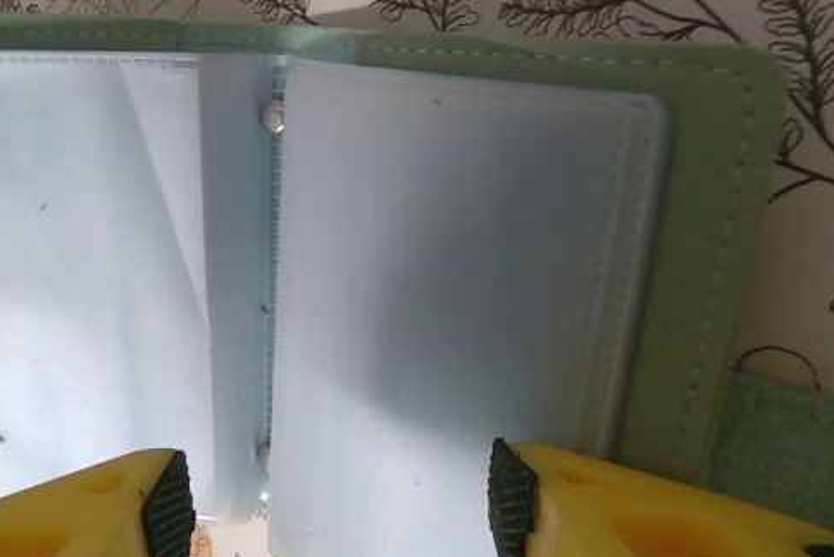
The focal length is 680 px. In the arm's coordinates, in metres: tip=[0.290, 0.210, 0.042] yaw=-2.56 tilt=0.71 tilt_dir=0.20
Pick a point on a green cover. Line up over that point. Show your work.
Green cover: at (724, 92)
Spot straight below the gripper: (398, 435)
Offset right in the image ≈ 0.039 m
Offset up in the image ≈ 0.052 m
Image right, in the arm's axes = (cos(yaw), sin(yaw)) = (cos(-2.56), sin(-2.56)) = (-0.836, -0.549)
Image up, in the arm's axes = (-sin(yaw), cos(yaw)) = (0.549, -0.836)
Move = offset right × image right + offset up × image up = 0.039 × (-0.836, -0.549) + 0.052 × (0.549, -0.836) = (-0.004, -0.065) m
Goal = tip + move = (0.290, 0.210) + (-0.004, -0.065) = (0.286, 0.145) m
Distance to move = √((-0.004)² + (-0.065)²) = 0.065 m
Lined up already (within 0.02 m)? 0.065 ≥ 0.02, so no
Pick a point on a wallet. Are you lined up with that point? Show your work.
Wallet: at (324, 259)
Spot straight below the gripper: (398, 435)
Offset right in the image ≈ -0.013 m
Offset up in the image ≈ 0.026 m
Image right, in the arm's axes = (cos(yaw), sin(yaw)) = (cos(-2.56), sin(-2.56)) = (-0.836, -0.549)
Image up, in the arm's axes = (-sin(yaw), cos(yaw)) = (0.549, -0.836)
Move = offset right × image right + offset up × image up = -0.013 × (-0.836, -0.549) + 0.026 × (0.549, -0.836) = (0.025, -0.015) m
Goal = tip + move = (0.290, 0.210) + (0.025, -0.015) = (0.315, 0.195) m
Distance to move = √(0.025² + (-0.015)²) = 0.029 m
Lined up (within 0.02 m)? 0.029 ≥ 0.02, so no
